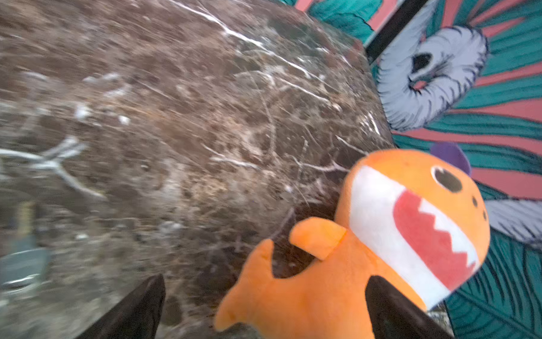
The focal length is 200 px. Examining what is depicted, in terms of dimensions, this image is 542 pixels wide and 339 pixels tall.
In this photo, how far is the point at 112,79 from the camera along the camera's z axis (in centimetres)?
19.2

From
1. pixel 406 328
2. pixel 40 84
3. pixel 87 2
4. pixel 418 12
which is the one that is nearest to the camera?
pixel 406 328

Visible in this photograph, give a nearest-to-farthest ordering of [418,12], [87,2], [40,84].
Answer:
[40,84] < [87,2] < [418,12]

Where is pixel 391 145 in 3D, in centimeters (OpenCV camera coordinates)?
(19.0, -3.5, 32.9)

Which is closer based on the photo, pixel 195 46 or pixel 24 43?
pixel 24 43

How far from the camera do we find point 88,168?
15.3 cm

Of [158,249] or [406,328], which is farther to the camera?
[158,249]

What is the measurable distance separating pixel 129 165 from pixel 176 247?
76 millimetres

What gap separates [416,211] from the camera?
14.9cm

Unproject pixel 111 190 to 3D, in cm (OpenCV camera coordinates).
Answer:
(-12.5, 1.6, 15.4)

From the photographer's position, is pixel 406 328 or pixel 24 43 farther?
pixel 24 43

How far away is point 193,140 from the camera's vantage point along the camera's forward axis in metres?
0.20

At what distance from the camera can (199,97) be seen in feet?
0.73

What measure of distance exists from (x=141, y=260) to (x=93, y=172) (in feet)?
0.25

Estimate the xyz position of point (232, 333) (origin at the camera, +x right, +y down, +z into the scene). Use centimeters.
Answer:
(-2.9, 11.3, 14.7)

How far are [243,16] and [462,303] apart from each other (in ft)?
1.62

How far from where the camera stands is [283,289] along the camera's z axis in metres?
0.14

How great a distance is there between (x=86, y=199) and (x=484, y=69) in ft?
1.64

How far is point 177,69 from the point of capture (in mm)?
228

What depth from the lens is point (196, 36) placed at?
0.26m

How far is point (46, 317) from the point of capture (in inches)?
4.49

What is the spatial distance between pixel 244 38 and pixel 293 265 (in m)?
0.29

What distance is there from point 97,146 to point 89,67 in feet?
0.27
